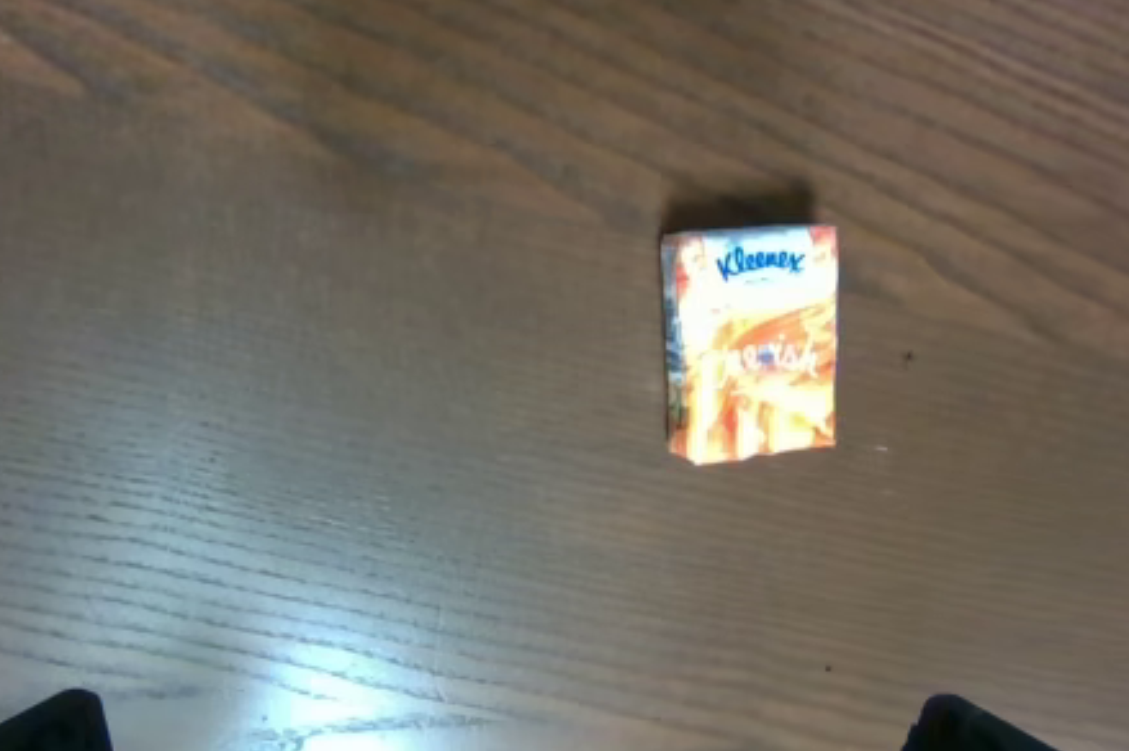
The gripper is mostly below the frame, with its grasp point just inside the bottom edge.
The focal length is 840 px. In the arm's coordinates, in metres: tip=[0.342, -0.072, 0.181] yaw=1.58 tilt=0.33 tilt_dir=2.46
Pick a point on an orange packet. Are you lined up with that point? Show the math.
Orange packet: at (749, 279)
Going straight down, the gripper lands at: (374, 433)
Error right in the image: about 0.114 m
Error up in the image: about 0.052 m
Image right, in the arm's axes = (cos(yaw), sin(yaw)) = (cos(1.58), sin(1.58)) = (-0.009, 1.000)
Image up, in the arm's axes = (-sin(yaw), cos(yaw)) = (-1.000, -0.009)
Move = error right * image right + error up * image up = 0.114 * (-0.009, 1.000) + 0.052 * (-1.000, -0.009) = (-0.053, 0.114) m
New position = tip + move = (0.342, -0.072) + (-0.053, 0.114) = (0.289, 0.042) m
Length of the move = sqrt((-0.053)^2 + 0.114^2) = 0.126 m
Lined up (within 0.02 m)? 0.126 >= 0.02, so no
